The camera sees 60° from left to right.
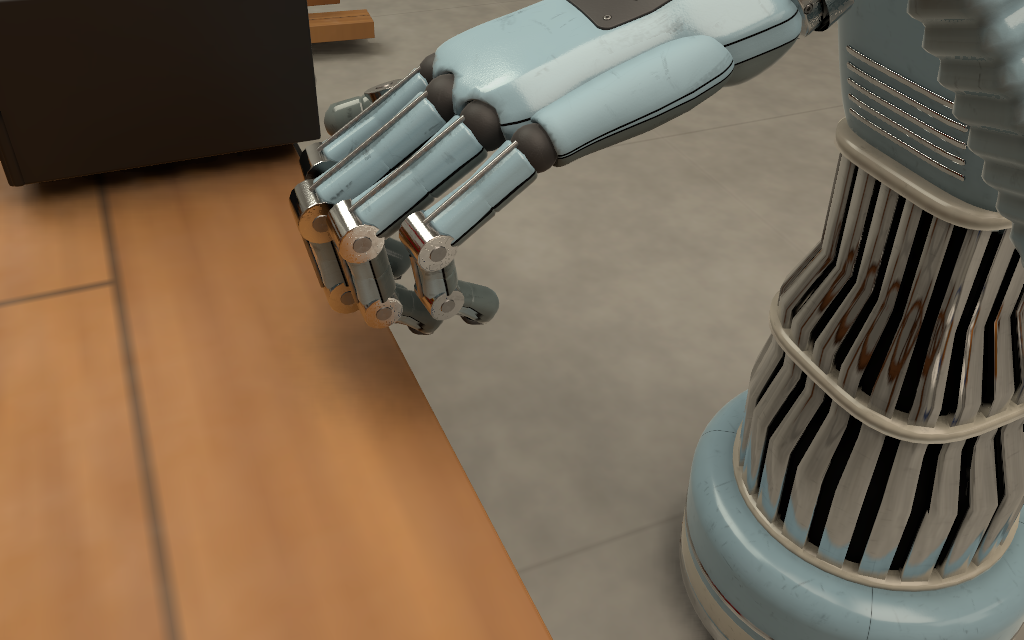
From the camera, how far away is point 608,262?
204.0 centimetres

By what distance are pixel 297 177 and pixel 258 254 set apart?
79 mm

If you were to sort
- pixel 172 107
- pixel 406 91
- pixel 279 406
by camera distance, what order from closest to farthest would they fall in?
pixel 406 91 → pixel 279 406 → pixel 172 107

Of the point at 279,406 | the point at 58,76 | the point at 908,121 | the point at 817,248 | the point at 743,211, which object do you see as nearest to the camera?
the point at 279,406

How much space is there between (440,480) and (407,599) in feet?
0.17

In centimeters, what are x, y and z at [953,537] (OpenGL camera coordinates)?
(51.2, -25.2, -103.3)

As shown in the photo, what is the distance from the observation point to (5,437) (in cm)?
34.1

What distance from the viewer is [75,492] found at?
0.32 m

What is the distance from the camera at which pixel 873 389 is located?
93.6cm

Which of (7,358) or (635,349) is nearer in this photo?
(7,358)

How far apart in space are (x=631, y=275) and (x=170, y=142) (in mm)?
1586

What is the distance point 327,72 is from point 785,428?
7.179ft

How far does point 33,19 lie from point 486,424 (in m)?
1.25

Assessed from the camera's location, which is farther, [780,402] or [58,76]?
[780,402]

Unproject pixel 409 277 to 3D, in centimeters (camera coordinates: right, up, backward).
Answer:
(-22.6, 9.4, -196.4)

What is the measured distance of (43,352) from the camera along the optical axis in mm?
380

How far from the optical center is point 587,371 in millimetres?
1738

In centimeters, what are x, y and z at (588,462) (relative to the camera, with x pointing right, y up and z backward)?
(13.3, -24.8, -154.8)

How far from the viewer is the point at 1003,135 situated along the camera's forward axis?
35.2 cm

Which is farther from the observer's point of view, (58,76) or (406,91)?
(58,76)

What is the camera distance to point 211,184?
0.50m

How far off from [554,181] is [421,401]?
200.7cm

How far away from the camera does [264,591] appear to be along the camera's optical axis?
11.48 inches
